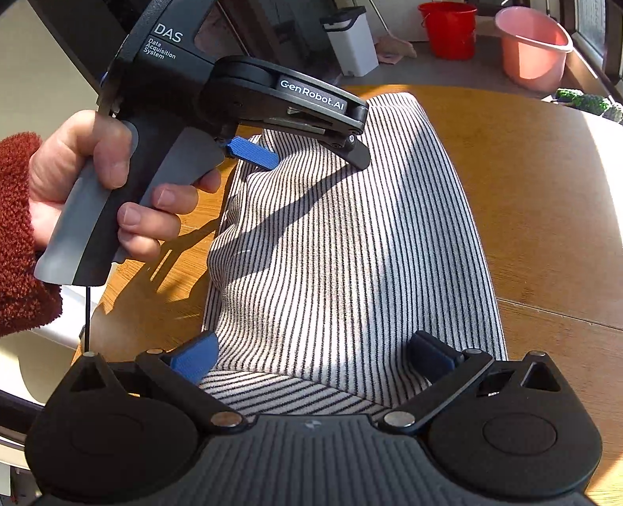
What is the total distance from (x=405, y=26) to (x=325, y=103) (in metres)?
1.817

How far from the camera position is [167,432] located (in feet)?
0.152

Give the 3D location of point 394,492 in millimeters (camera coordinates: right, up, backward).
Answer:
(14, -40, -36)

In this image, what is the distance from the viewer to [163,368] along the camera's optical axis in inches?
2.94

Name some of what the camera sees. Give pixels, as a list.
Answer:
- red fleecy sleeve (14,240)

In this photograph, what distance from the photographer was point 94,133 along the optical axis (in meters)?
0.105

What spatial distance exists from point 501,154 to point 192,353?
0.899 feet

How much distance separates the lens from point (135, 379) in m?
0.071

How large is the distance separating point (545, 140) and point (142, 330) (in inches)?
17.42

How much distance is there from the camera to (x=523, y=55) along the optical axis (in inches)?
31.11

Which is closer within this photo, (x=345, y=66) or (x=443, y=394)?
(x=443, y=394)

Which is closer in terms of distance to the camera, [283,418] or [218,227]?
[283,418]

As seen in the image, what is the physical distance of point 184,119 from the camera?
138 millimetres

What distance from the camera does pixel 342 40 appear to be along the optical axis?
1.172 m

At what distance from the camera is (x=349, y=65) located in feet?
4.276

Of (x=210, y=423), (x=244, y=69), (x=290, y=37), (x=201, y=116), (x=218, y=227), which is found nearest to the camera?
(x=210, y=423)

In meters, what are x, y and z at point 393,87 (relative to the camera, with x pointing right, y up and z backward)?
(0.101, 0.207, -0.318)

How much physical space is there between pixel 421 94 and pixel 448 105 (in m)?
0.039
